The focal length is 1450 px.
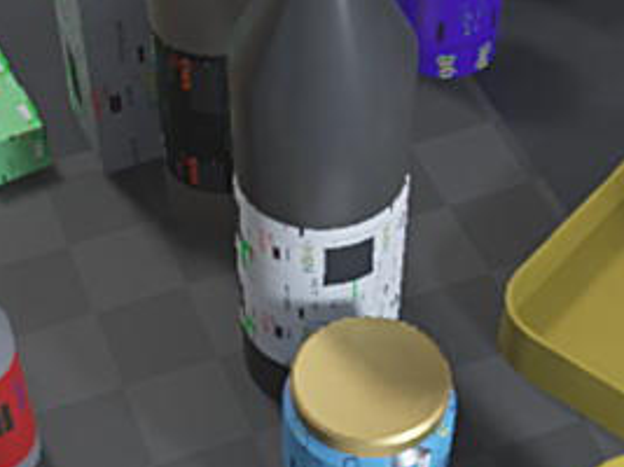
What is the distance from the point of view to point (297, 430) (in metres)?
0.704

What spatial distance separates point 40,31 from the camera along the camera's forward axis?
1043 mm

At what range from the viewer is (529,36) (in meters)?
1.038

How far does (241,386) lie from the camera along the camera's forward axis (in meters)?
0.837

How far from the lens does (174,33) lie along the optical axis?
79.7cm

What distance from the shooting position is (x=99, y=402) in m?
0.828
